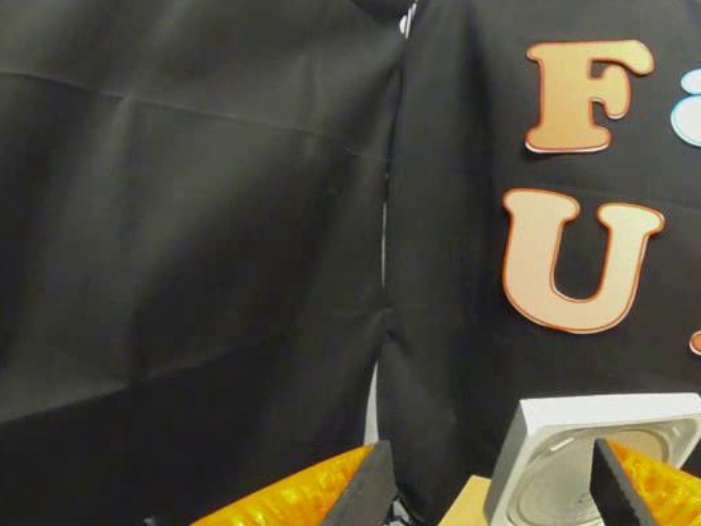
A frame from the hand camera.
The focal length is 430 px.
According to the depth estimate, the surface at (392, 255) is 115.3 cm from the camera.
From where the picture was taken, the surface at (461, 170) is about 106.3 cm away.
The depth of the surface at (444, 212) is 108.4 cm.
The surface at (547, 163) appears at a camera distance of 88.6 cm.
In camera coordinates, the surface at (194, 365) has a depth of 62.9 cm.
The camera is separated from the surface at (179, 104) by 55.9 cm.
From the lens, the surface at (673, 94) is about 68.5 cm away.
